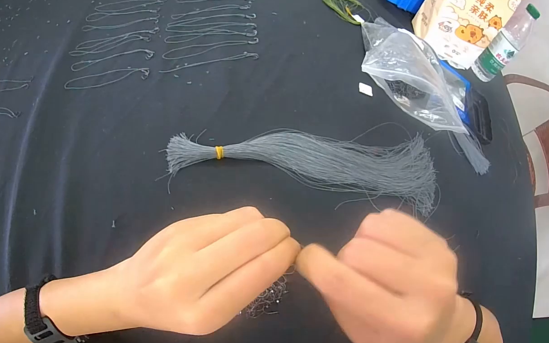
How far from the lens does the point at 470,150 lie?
360mm

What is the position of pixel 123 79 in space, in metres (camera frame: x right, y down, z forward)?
(-0.189, -0.117, 0.298)

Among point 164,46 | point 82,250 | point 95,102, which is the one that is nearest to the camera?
point 82,250

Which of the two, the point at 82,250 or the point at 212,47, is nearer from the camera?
the point at 82,250

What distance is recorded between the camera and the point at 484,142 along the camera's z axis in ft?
1.186

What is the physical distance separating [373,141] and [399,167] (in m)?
0.046

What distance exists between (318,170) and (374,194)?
2.90 inches

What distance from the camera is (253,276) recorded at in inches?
4.54

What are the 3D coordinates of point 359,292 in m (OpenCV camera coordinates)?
(0.038, 0.052, 0.108)

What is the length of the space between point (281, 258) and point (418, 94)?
0.374m

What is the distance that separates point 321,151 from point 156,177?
0.597ft

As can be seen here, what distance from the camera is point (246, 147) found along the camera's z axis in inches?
11.48

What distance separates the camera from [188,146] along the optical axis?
27.8 cm

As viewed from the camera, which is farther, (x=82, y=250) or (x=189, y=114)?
(x=189, y=114)

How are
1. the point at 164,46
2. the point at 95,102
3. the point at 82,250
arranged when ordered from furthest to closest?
1. the point at 164,46
2. the point at 95,102
3. the point at 82,250

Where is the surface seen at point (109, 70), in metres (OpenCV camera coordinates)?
(-0.213, -0.133, 0.298)

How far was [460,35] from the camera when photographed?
38.2cm

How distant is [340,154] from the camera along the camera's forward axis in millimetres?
313

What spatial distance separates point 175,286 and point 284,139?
0.225 m

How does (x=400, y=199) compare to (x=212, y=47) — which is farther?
(x=212, y=47)

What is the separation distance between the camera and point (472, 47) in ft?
1.290

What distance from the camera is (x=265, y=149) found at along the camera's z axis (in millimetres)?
297

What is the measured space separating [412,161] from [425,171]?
0.023 m
